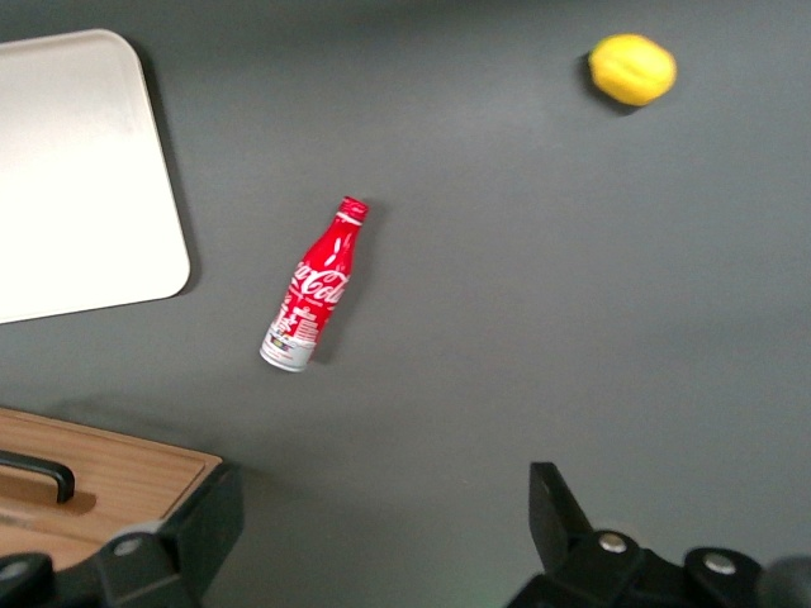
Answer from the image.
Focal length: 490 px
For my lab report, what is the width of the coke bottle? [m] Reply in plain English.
For the coke bottle, the width is 0.053 m.

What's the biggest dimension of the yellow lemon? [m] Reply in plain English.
The estimated length of the yellow lemon is 0.081 m.

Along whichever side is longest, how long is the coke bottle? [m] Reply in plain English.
Along its longest axis, the coke bottle measures 0.187 m.

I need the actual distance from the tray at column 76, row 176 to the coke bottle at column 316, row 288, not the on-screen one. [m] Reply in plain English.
The distance separating the tray and the coke bottle is roughly 0.281 m.

